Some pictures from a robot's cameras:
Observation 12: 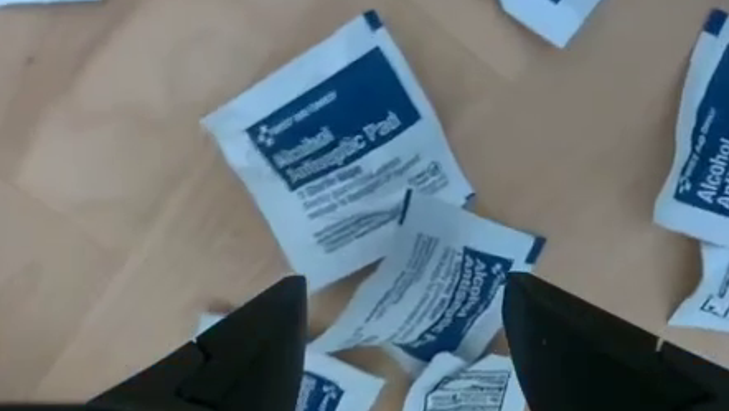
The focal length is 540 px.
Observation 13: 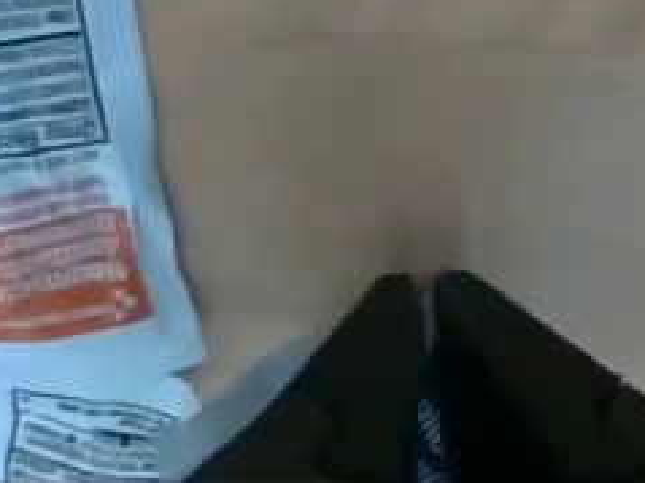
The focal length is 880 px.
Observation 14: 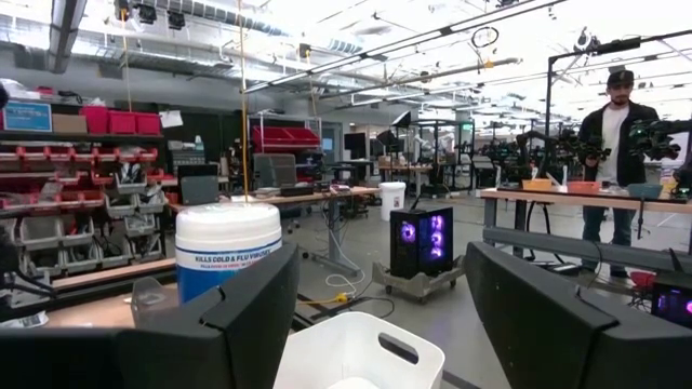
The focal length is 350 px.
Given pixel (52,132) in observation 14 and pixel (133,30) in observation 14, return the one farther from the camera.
pixel (133,30) in observation 14
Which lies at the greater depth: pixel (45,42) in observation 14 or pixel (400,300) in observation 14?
pixel (45,42) in observation 14
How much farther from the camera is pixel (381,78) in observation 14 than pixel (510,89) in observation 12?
5163 millimeters
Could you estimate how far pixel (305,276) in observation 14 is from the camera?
approximately 2815 millimeters
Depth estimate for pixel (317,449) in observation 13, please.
approximately 63 millimeters
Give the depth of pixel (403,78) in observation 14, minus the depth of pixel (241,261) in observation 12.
5069 millimeters
